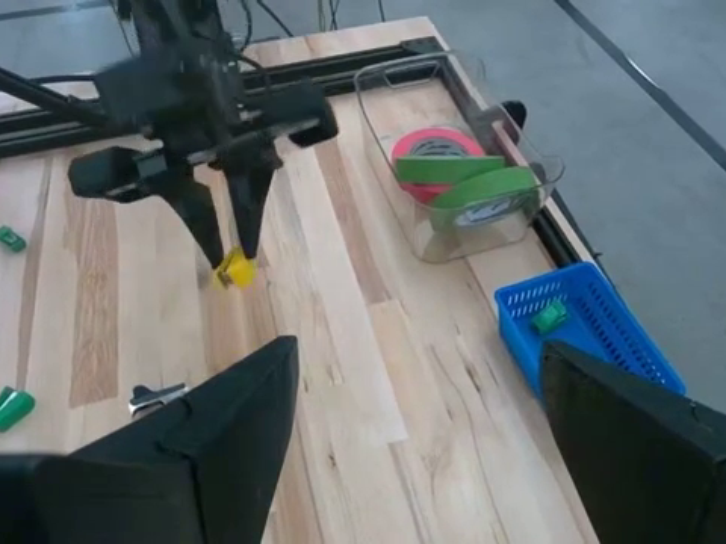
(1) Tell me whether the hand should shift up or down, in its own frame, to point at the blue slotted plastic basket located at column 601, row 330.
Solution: down
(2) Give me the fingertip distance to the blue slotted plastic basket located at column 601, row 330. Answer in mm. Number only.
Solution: 450
